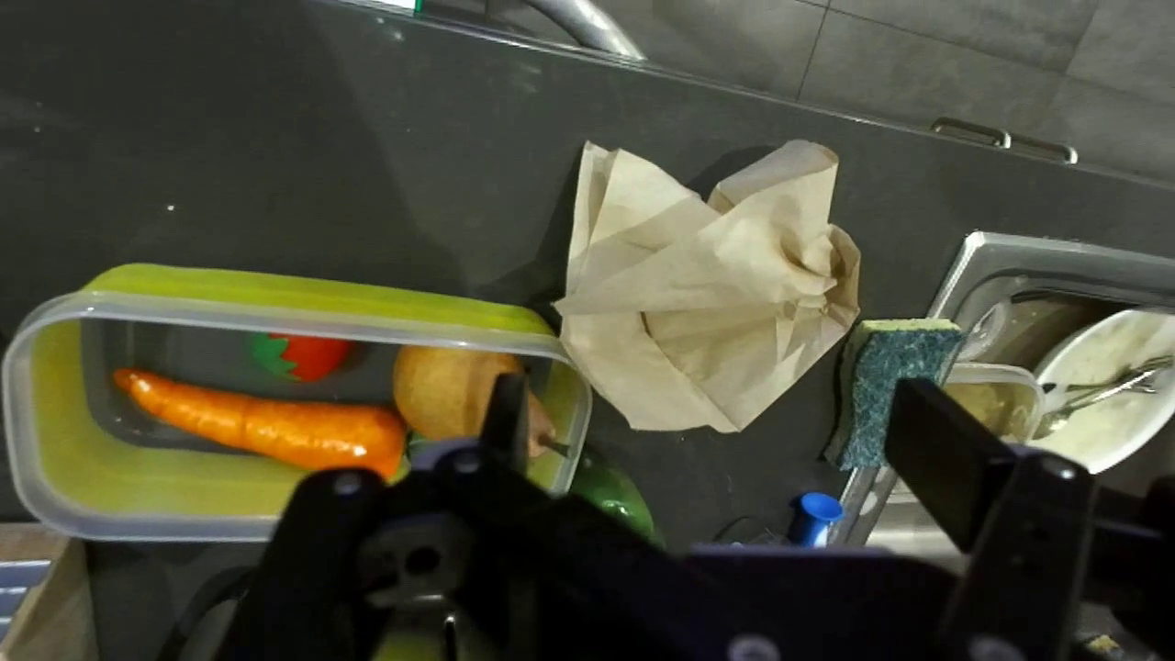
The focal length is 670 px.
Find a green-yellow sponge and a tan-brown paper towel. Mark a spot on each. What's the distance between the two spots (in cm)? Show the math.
Green-yellow sponge: at (900, 347), depth ≈ 43.0 cm
Tan-brown paper towel: at (708, 306), depth ≈ 32.0 cm
Difference in the image plane ≈ 14.4 cm
Depth difference = 43.0 - 32.0 = 11.0 cm
Total distance = sqrt(difference in the image plane^2 + depth difference^2) = sqrt(14.4^2 + 11.0^2) = 18.1 cm
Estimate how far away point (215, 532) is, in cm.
31.1
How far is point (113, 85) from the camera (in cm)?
28.0
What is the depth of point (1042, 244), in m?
0.443
